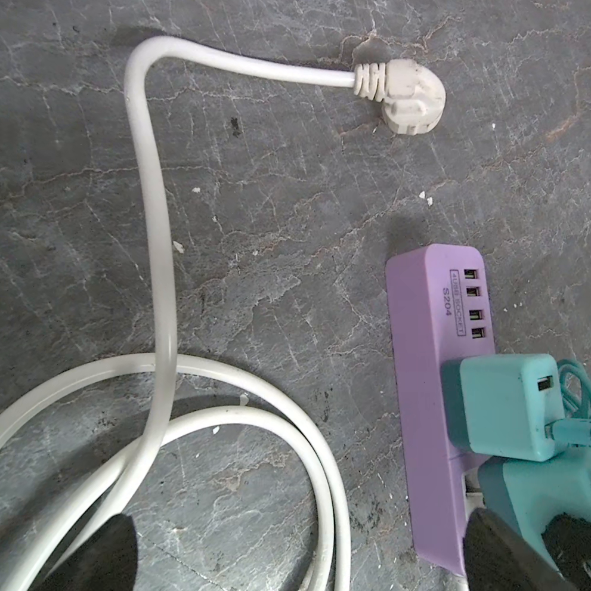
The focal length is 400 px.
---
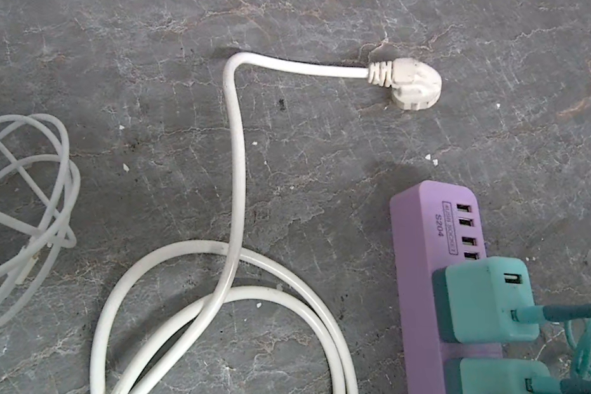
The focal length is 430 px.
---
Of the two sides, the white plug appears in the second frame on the right.
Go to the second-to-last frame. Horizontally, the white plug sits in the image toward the right.
